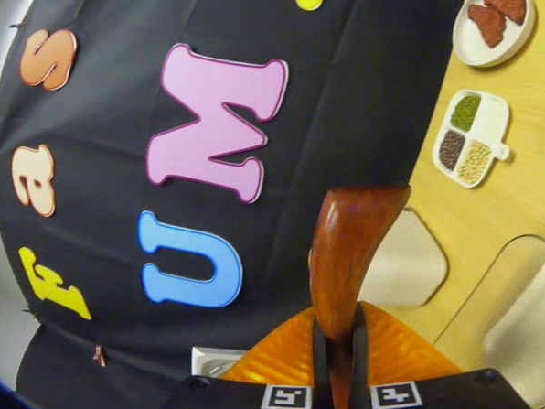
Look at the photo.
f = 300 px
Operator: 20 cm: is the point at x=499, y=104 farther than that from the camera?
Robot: yes
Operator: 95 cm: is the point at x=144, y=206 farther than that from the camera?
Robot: no
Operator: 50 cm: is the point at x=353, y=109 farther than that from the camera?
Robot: yes
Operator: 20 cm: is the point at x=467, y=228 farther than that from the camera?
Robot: yes
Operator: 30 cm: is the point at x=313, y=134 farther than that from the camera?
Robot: yes
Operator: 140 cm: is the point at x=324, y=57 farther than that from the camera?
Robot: no
